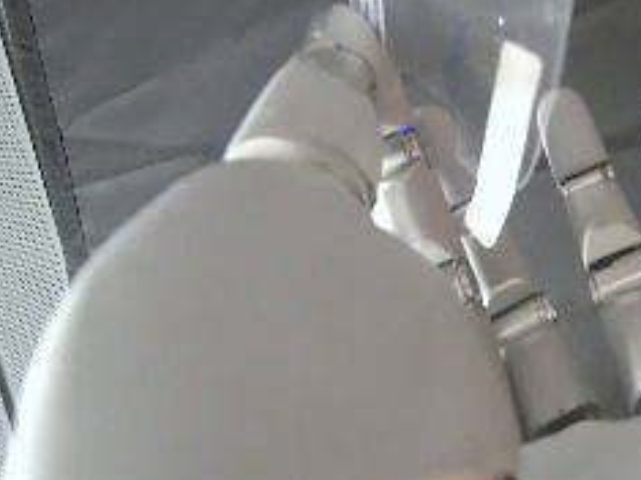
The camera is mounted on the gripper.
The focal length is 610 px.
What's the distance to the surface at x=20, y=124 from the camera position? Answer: 144.5 cm
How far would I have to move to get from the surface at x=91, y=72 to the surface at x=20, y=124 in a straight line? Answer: 84.6 cm
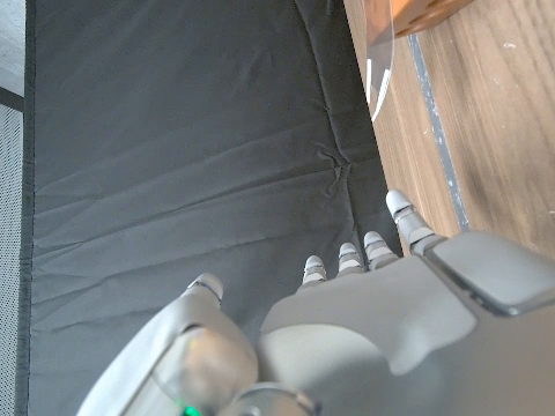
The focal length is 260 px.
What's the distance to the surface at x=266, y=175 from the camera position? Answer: 55.9 cm
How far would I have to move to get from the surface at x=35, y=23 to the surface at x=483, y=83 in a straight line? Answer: 117.2 cm
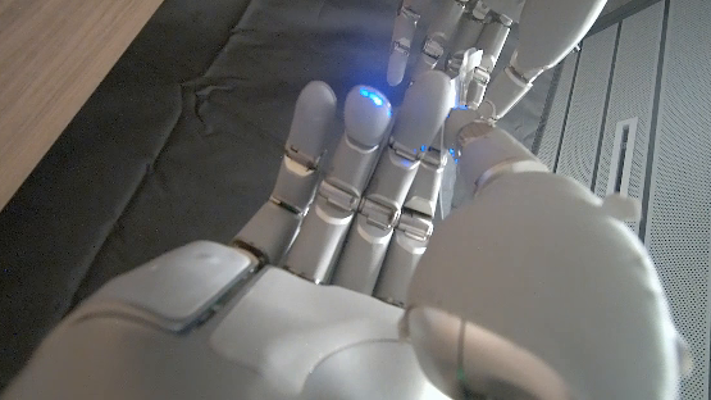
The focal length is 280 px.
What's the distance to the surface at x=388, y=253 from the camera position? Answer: 11.5 cm
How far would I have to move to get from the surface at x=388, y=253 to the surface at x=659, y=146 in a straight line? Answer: 172.4 cm
